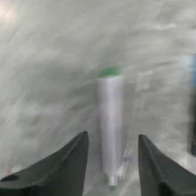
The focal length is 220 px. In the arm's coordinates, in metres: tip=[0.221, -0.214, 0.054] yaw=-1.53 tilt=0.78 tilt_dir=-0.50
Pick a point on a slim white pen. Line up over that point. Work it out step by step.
Slim white pen: pixel (110, 127)
Going straight down, the gripper lands at: (93, 123)
Offset right in the image ≈ 0.016 m
Offset up in the image ≈ -0.005 m
Image right, in the arm's axes = (cos(yaw), sin(yaw)) = (cos(-1.53), sin(-1.53)) = (0.041, -0.999)
Image up, in the arm's axes = (-sin(yaw), cos(yaw)) = (0.999, 0.041)
Move = offset right × image right + offset up × image up = 0.016 × (0.041, -0.999) + (-0.005) × (0.999, 0.041) = (-0.004, -0.016) m
Goal = tip + move = (0.221, -0.214) + (-0.004, -0.016) = (0.217, -0.230) m
Distance to move = √((-0.004)² + (-0.016)²) = 0.016 m
Lined up before the move (within 0.02 m)? 0.016 < 0.02, so yes
